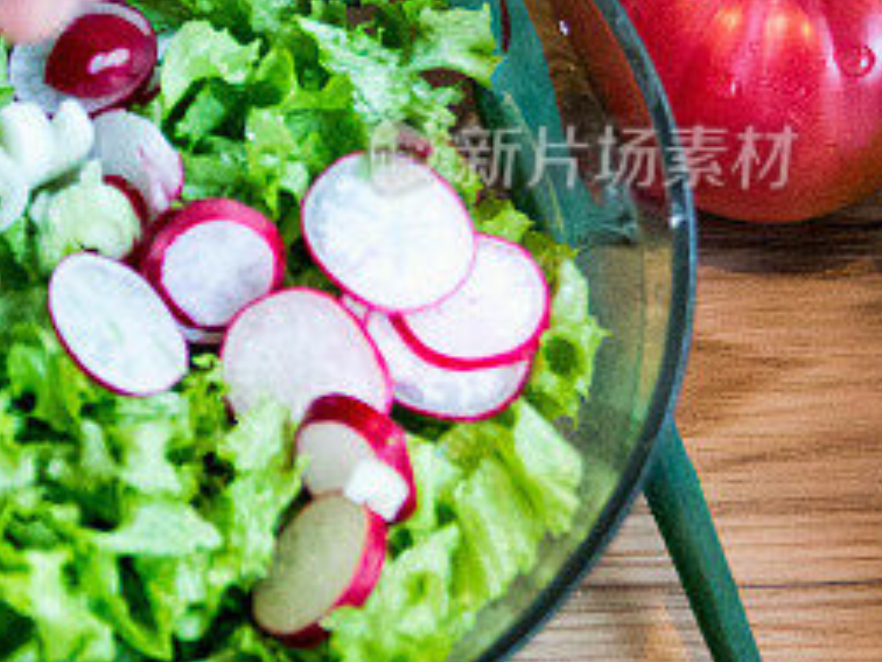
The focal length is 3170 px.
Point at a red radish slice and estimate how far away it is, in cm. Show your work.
Pixel: (390, 229)
Opposite edges: (313, 187), (467, 274)
Size in pixels = √((467 - 313)² + (274 - 187)²) = 177 px
Real size ≈ 3.2 cm
Distance from the camera = focal length · real size / size in pixels = 3170 · 3.2 / 177 = 57.3 cm
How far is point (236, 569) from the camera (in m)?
0.535
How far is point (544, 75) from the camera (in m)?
0.600
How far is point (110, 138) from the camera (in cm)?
59.3
